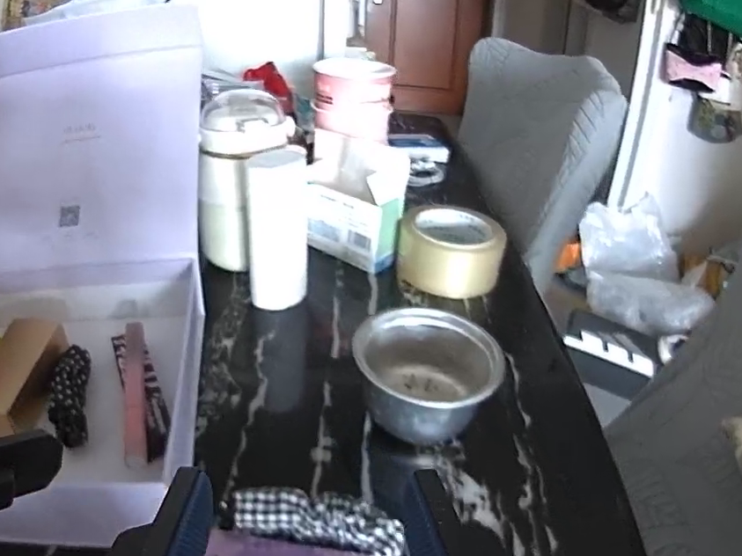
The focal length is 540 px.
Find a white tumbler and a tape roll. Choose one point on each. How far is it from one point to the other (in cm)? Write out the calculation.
White tumbler: at (276, 212), depth ≈ 41.9 cm
Tape roll: at (448, 248), depth ≈ 46.5 cm
Difference in the image plane ≈ 15.0 cm
Depth difference = 46.5 − 41.9 = 4.6 cm
Total distance = √(difference in the image plane² + depth difference²) = √(15.0² + 4.6²) = 15.7 cm
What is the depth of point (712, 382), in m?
0.402
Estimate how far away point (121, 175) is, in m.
0.431
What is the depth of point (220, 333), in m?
0.445
